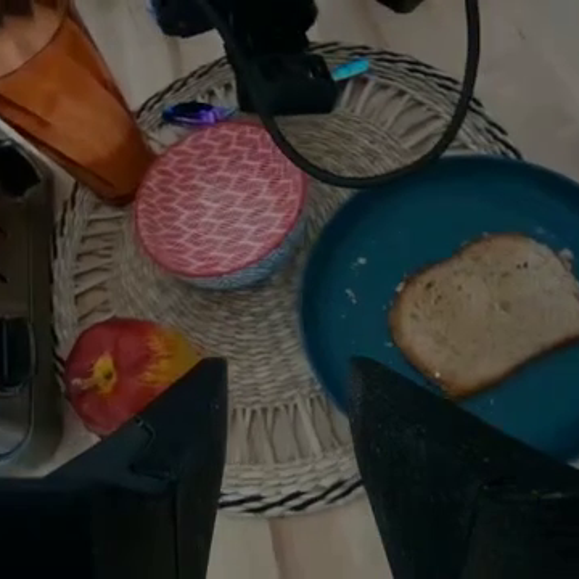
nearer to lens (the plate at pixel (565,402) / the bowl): The plate
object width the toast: 4.4 inches
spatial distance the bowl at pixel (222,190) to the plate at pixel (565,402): 9.5 inches
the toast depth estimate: 12.4 inches
